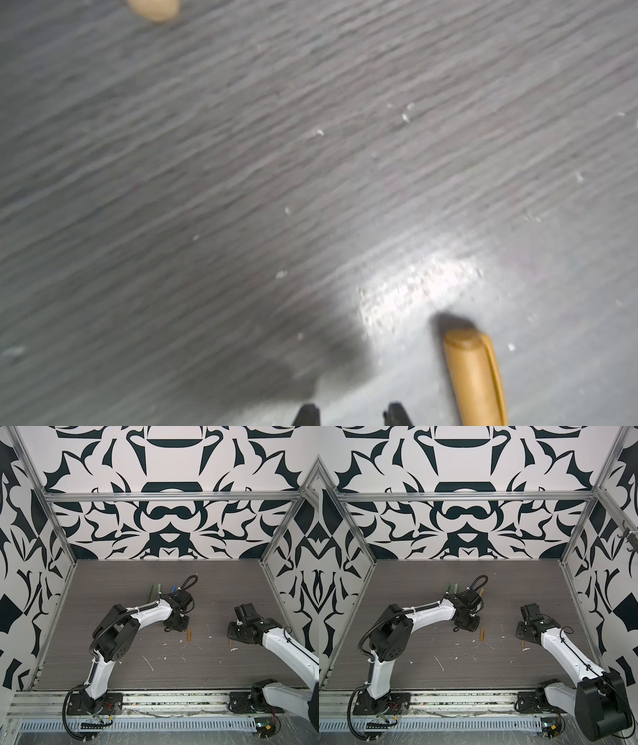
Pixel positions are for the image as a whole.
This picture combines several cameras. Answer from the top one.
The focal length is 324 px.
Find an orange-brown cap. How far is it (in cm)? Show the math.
Position in the image: (478, 404)
Edges: (459, 411), (506, 400)
Span in the image = √((506 − 459)² + (411 − 400)²) = 48 px
Actual span ≈ 1.7 cm
Depth = focal length × actual span ÷ span in the image = 324 × 1.7 ÷ 48 = 11.5 cm
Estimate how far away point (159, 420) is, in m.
0.095
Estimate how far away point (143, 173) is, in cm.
7.9
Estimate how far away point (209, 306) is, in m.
0.090
